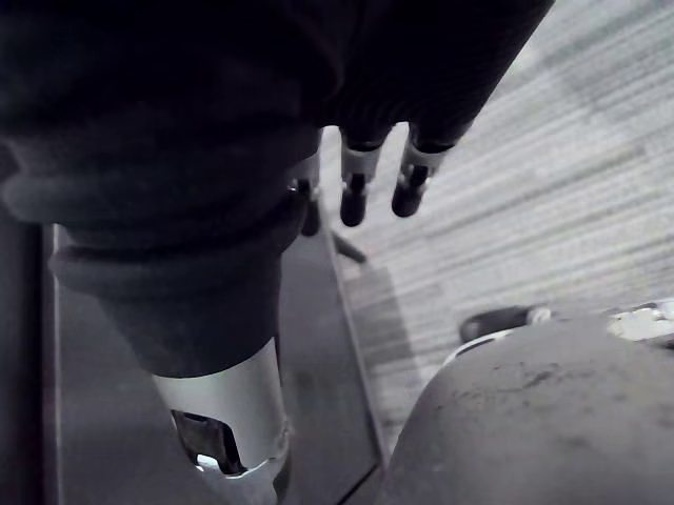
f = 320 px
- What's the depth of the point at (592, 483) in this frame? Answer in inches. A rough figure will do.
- roughly 3 inches
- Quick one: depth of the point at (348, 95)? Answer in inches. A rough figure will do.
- roughly 3 inches
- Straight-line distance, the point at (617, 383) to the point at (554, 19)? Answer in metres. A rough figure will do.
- roughly 0.73 metres
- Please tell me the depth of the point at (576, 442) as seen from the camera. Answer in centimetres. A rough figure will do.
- roughly 10 centimetres
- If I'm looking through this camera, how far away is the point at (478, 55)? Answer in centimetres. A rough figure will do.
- roughly 6 centimetres
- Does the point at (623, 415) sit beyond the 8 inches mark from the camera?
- no
